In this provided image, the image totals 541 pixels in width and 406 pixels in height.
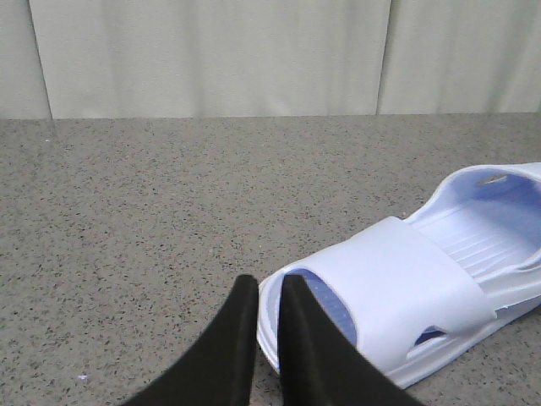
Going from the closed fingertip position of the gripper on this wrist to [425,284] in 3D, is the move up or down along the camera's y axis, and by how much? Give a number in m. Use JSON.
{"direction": "down", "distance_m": 0.023}

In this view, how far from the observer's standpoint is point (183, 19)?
501 mm

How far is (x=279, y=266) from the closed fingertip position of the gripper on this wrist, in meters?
0.212

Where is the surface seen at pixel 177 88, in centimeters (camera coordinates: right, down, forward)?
(-12.2, -12.7, 54.1)

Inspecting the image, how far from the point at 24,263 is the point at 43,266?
0.015 metres

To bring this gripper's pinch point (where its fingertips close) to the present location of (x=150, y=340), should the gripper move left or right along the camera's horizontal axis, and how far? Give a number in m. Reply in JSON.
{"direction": "left", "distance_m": 0.075}

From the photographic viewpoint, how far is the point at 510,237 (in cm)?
29.8

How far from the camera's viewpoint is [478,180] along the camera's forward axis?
31.7cm

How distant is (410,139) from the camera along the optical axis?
53.5cm

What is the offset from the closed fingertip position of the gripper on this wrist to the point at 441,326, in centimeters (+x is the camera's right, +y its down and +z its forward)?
(9.5, 4.4, 11.6)

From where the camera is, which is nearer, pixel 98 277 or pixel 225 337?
pixel 225 337

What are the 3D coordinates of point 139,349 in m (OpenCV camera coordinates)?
(-0.081, 0.100, 0.258)

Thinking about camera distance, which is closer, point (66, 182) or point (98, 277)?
point (98, 277)

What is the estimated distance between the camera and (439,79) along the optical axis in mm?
591

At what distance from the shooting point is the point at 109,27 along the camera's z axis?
48.8 centimetres

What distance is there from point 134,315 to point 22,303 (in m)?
0.078

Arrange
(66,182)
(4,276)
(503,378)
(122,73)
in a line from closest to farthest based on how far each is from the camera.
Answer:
(503,378)
(4,276)
(66,182)
(122,73)

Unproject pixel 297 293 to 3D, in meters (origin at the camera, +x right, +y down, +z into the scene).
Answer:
(0.006, 0.026, 0.100)

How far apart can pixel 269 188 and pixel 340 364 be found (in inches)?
13.83

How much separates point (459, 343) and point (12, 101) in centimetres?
54.2

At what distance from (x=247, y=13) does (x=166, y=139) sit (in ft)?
0.593

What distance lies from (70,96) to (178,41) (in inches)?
5.98

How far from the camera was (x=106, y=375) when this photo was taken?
243 mm

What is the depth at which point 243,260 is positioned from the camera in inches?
12.99

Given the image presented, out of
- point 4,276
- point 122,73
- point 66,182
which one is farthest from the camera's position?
point 122,73

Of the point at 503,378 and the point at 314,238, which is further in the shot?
the point at 314,238

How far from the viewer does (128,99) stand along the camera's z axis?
536 mm
